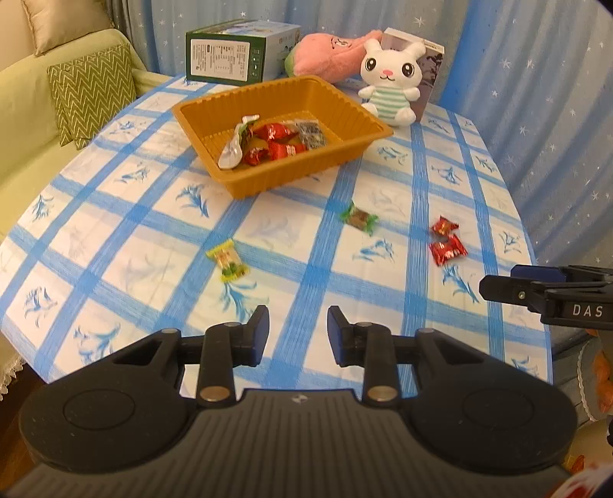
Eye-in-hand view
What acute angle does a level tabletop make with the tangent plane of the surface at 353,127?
Approximately 76 degrees
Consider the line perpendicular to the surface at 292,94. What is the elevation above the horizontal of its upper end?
Approximately 14 degrees
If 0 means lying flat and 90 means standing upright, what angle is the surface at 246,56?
Approximately 87 degrees
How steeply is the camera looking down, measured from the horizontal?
Approximately 54 degrees
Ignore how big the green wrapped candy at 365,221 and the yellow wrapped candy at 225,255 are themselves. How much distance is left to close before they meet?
Approximately 133mm
